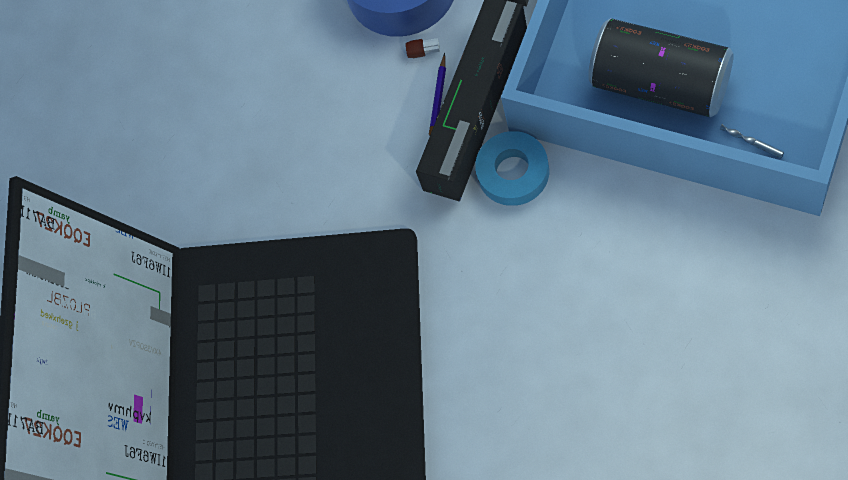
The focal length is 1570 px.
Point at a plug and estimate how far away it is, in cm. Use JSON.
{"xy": [421, 47], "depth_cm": 153.3}
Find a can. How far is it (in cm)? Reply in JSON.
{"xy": [660, 67], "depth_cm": 142.9}
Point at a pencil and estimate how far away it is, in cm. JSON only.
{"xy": [438, 93], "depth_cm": 151.8}
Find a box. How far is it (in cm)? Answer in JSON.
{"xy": [472, 99], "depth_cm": 146.5}
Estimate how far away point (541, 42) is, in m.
1.48
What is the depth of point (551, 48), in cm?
152.2
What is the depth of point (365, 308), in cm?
144.5
